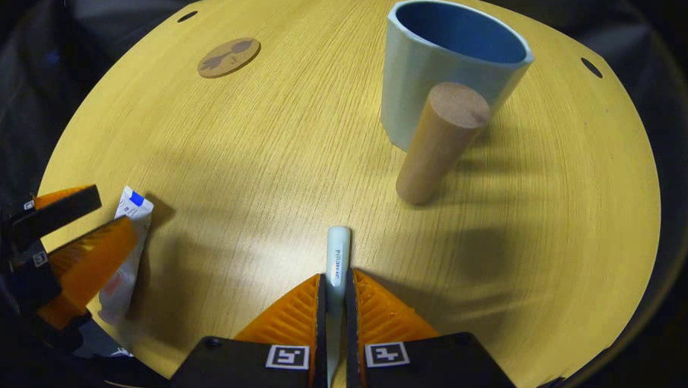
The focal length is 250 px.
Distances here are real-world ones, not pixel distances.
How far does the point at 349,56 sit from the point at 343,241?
8.49 inches

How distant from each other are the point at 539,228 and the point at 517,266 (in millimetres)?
43

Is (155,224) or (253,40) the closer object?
(155,224)

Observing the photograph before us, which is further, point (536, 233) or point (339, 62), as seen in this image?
point (339, 62)

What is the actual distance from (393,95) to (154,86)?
0.359 metres

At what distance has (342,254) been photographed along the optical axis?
156 mm

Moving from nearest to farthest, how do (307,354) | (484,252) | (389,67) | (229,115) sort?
1. (307,354)
2. (389,67)
3. (484,252)
4. (229,115)

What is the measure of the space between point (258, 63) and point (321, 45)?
7.9 centimetres

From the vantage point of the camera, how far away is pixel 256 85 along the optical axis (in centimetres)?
22.0

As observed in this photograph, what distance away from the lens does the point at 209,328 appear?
15.2cm

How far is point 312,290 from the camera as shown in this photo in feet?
0.419

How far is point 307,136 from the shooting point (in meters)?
0.197

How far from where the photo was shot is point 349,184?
0.181 metres

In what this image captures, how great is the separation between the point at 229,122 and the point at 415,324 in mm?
234

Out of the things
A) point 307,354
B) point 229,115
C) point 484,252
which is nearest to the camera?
point 307,354

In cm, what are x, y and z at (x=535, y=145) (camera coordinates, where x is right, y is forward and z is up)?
(18.9, 18.0, 4.9)

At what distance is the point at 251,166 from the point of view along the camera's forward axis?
0.628ft

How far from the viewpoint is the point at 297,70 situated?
0.223 metres

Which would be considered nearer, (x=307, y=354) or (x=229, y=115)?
(x=307, y=354)

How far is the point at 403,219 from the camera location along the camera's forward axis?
17.0 centimetres

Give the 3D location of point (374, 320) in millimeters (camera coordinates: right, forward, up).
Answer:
(14, 97, -66)

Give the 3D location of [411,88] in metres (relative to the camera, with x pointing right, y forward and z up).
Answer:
(0.038, 0.120, 0.066)

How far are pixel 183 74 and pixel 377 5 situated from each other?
1.031ft
